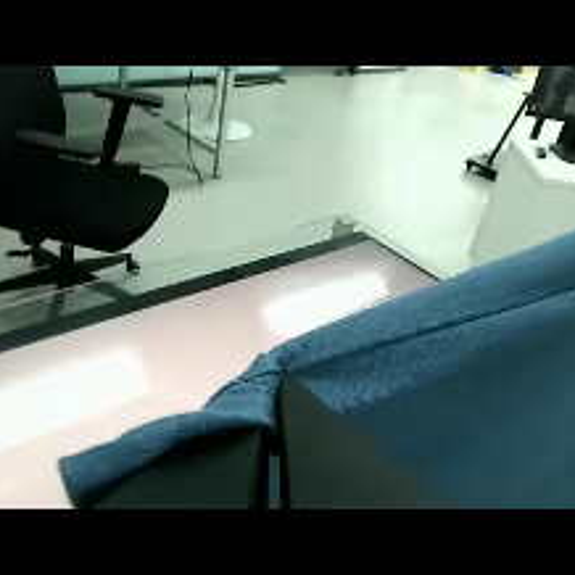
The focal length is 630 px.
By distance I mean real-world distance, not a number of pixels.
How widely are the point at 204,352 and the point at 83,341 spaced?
203 millimetres

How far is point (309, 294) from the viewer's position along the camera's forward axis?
50.76 inches

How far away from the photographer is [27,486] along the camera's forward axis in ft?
2.632

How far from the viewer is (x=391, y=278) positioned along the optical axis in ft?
4.580

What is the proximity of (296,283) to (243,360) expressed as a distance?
283 millimetres

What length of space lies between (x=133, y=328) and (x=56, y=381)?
0.178m

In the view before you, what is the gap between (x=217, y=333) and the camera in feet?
3.703

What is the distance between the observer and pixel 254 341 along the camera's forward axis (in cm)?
112.8

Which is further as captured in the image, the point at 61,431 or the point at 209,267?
the point at 209,267

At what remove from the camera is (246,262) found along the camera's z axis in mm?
1354

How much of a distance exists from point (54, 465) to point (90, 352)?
238mm

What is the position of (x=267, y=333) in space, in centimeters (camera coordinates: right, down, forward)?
(-3.6, 8.4, 115.3)

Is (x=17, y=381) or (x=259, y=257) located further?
(x=259, y=257)

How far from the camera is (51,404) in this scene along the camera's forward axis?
922 mm

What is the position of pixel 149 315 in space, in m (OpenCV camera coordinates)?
(-0.251, 0.050, 1.142)

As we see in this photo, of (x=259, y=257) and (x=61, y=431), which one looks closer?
(x=61, y=431)

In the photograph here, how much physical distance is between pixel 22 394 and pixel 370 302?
0.689 m

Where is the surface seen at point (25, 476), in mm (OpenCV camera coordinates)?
(-342, 246, 814)

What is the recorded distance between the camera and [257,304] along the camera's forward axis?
1225mm

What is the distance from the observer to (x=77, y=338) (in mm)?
1053

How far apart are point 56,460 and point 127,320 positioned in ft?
1.080
